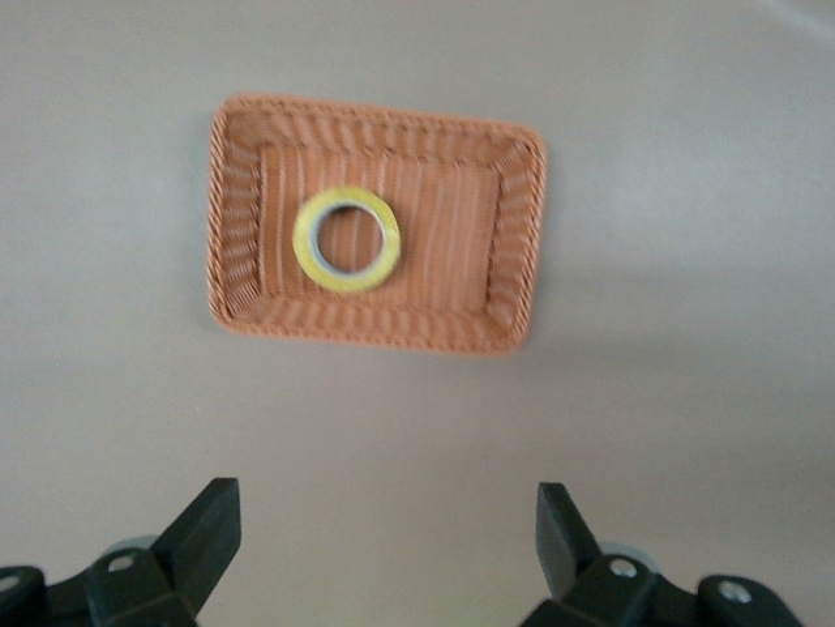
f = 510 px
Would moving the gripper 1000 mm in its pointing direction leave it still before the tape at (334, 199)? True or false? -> False.
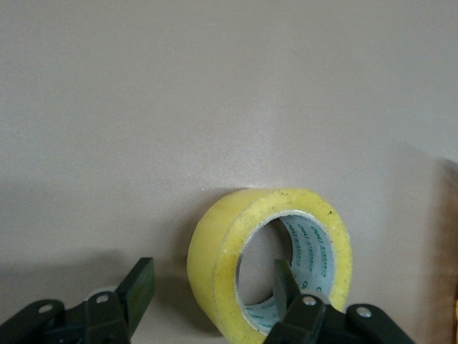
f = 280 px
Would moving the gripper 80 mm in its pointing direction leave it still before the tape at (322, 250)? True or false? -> False.
